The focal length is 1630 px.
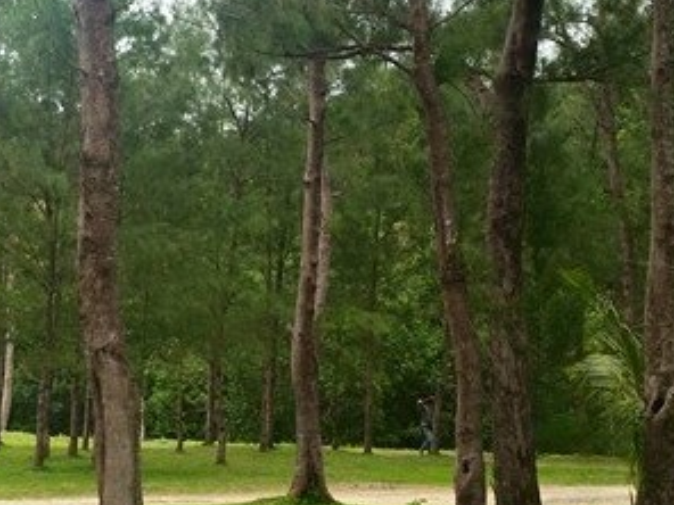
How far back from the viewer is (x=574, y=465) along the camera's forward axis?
36980mm

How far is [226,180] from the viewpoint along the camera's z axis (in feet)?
108

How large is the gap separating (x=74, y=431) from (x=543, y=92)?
19.3 m

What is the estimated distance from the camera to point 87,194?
7.02 metres

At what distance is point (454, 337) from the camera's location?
359 inches

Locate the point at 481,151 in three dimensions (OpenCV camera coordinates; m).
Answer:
(1.49, -1.07, 17.50)

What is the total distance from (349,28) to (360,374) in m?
28.9

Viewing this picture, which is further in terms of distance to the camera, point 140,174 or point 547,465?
point 547,465

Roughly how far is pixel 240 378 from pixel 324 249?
20.4 meters

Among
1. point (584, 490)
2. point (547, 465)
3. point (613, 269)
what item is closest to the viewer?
point (613, 269)

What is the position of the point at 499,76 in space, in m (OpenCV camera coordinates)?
(1.41, -1.55, 14.63)

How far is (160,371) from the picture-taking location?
43039mm

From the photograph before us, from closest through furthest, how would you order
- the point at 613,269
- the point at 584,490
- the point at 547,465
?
1. the point at 613,269
2. the point at 584,490
3. the point at 547,465

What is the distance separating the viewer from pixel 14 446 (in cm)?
3934

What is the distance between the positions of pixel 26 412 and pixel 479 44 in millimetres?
36581

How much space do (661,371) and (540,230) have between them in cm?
803

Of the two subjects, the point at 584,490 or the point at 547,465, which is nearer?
the point at 584,490

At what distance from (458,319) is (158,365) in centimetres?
3147

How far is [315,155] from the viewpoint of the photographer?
2289 centimetres

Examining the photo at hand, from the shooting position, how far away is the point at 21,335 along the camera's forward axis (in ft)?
103

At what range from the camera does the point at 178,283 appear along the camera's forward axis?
29.9 m

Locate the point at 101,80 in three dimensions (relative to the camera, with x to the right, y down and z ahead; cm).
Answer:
(-102, -75, 706)

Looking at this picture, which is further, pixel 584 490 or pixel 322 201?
pixel 584 490
